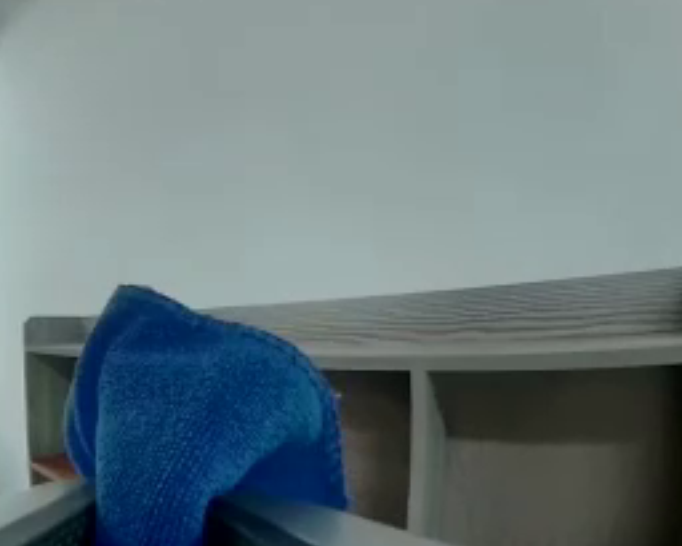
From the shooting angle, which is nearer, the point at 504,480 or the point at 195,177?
the point at 504,480

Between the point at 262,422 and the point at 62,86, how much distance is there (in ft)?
3.41

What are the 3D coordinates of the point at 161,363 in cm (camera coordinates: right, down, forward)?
(-4.4, 2.4, 9.3)

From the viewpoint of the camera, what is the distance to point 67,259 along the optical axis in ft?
2.27

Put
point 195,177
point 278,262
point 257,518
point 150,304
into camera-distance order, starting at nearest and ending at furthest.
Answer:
point 257,518 < point 150,304 < point 278,262 < point 195,177

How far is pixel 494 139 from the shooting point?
1.429 feet

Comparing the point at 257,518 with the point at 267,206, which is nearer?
the point at 257,518

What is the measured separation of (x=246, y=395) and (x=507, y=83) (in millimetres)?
453

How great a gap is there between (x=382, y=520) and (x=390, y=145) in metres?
0.42

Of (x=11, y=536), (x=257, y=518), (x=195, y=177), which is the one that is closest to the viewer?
(x=11, y=536)

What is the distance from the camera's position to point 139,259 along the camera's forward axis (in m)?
0.61

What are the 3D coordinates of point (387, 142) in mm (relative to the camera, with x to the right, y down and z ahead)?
(57, -146, 475)

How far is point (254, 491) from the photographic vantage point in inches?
3.55

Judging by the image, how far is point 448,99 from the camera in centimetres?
45.4

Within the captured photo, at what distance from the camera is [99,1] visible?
72.8 cm

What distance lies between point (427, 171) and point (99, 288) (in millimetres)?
577

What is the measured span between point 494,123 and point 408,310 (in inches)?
8.29

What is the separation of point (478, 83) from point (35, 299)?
923mm

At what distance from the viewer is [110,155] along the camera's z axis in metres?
0.66

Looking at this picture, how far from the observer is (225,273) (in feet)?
1.77

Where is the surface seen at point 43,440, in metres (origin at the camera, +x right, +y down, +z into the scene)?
(-0.494, 0.307, 0.532)

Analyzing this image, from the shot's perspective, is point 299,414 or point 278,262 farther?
point 278,262

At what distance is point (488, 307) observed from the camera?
16.39 inches
